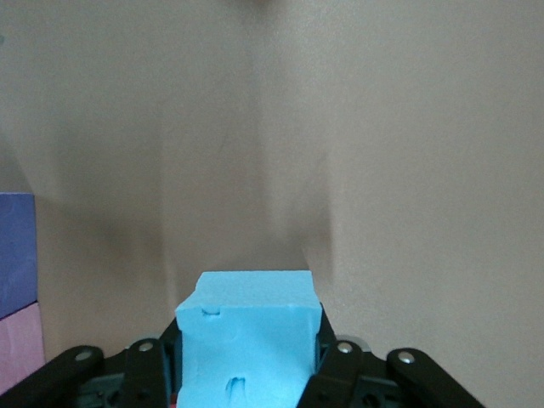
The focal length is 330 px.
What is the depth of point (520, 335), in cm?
18.6
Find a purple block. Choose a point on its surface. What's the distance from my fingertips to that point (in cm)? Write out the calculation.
Where the fingertips would meet: at (254, 332), depth ~ 16.4 cm
Purple block: at (18, 214), depth ~ 16.5 cm
Forward = object depth - fingertip depth = 16.5 - 16.4 = 0.1 cm
Right of the fingertips ~ -12.0 cm
Down from the fingertips ~ -5.9 cm
Distance = sqrt(forward**2 + right**2 + down**2) = sqrt(0.1**2 + (-12.0)**2 + (-5.9)**2) = 13.4 cm
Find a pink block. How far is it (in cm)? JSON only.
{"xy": [21, 337], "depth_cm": 16.7}
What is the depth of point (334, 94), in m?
0.177
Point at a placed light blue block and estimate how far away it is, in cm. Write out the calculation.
Position in the image: (248, 325)
Edges: (183, 339), (315, 339)
Size in the image = 315 - 183 = 132 px
Physical size ~ 5.1 cm
Distance = focal length * physical size / size in the image = 330 * 5.1 / 132 = 12.7 cm
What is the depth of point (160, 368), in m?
0.099
